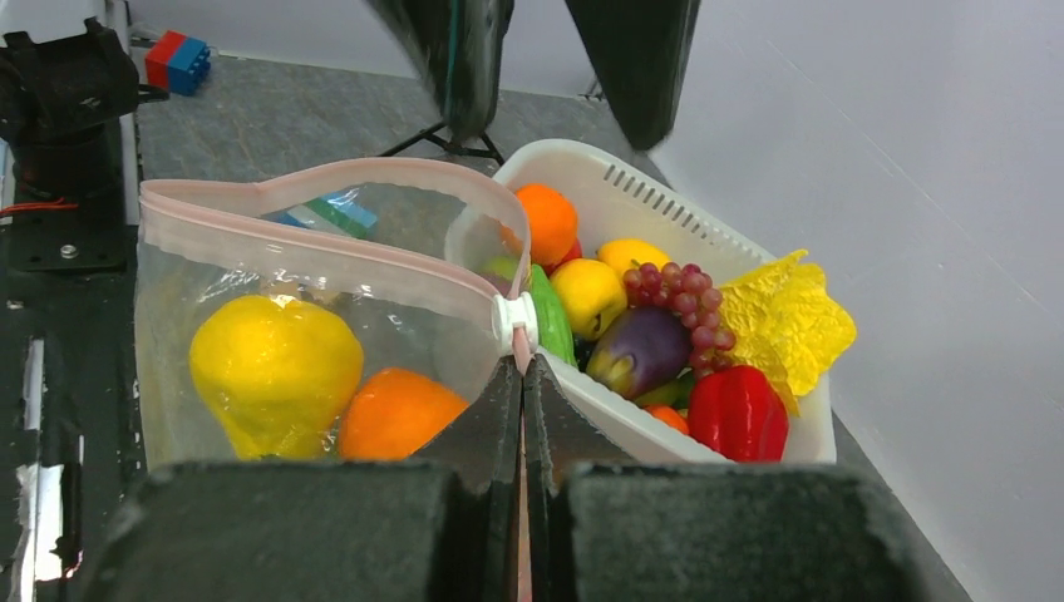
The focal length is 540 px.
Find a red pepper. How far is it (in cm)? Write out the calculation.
Pixel: (740, 408)
Edge pixels: (691, 410), (787, 415)
Size in pixels = √((787 − 691)² + (415 − 410)²) = 96 px
True size ≈ 7.4 cm
Distance from the camera = focal length × true size ÷ size in pixels = 540 × 7.4 ÷ 96 = 41.6 cm
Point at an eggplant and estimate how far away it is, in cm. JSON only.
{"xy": [646, 351], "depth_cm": 43.5}
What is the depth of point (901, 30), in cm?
61.4
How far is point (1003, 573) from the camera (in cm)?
57.6
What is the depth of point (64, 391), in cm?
36.7
